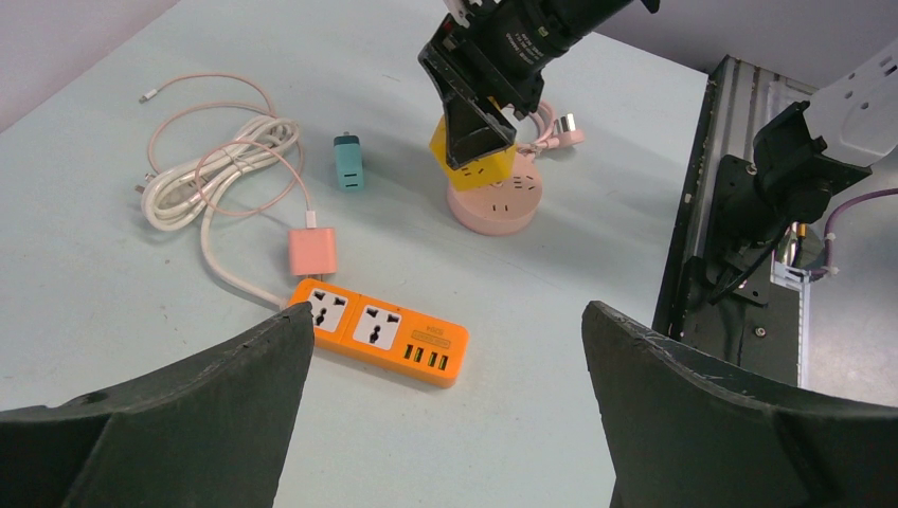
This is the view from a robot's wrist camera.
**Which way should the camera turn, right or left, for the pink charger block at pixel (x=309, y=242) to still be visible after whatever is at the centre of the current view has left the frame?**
left

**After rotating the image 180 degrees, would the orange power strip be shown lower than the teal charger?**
no

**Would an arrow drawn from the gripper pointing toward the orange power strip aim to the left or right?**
left

